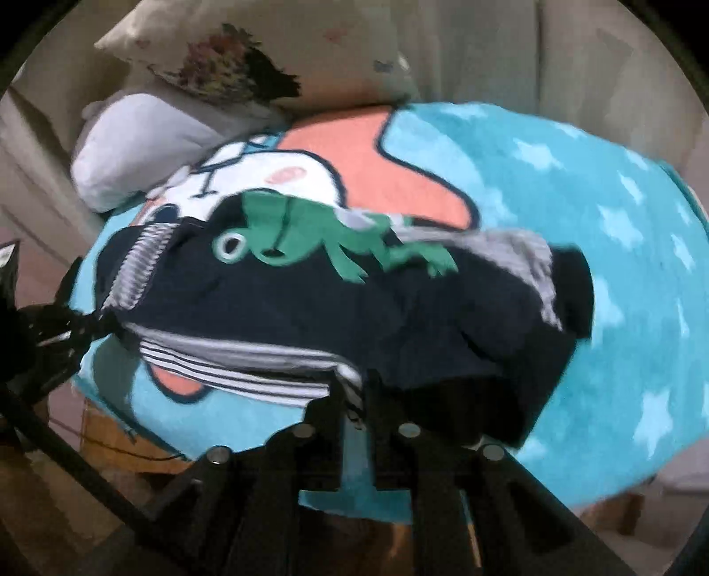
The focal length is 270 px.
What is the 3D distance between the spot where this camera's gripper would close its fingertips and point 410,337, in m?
0.035

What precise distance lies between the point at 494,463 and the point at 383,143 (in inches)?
10.71

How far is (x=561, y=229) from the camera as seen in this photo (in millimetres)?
159

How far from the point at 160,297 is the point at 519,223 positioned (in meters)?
0.294

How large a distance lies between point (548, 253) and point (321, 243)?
0.480 ft

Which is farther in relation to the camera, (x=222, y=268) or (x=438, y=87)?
(x=438, y=87)

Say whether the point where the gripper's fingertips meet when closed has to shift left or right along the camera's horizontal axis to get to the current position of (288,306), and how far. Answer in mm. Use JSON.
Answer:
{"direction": "left", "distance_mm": 38}

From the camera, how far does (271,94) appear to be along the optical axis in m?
0.253

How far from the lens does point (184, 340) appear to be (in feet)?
0.526

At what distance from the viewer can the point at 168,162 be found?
0.982 feet

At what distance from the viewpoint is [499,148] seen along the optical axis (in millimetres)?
208

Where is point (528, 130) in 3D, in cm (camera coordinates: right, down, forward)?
(20.2, -19.6, 21.3)

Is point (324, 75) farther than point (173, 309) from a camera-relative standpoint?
Yes

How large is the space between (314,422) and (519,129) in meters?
0.336

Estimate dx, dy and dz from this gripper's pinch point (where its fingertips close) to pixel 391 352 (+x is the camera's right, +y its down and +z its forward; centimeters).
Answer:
(1.9, -1.3, 0.2)

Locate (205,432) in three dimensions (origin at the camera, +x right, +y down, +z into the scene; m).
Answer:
(-0.100, 0.089, 0.156)

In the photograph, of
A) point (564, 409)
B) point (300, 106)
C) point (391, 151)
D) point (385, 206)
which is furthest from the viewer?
point (300, 106)

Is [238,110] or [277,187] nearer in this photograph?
[277,187]

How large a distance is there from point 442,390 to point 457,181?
172mm

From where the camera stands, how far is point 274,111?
299 mm

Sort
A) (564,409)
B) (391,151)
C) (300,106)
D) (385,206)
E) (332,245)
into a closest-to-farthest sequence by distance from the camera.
1. (564,409)
2. (332,245)
3. (385,206)
4. (391,151)
5. (300,106)

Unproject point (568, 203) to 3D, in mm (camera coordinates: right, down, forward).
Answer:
(188, -88, 168)

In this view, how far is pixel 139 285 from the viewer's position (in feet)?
0.668

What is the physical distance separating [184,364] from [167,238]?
0.139m

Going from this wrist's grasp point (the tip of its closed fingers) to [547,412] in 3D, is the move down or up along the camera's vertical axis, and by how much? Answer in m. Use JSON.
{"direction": "down", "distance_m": 0.023}

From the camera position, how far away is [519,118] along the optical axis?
22.6cm

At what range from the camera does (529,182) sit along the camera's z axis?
18.5 centimetres
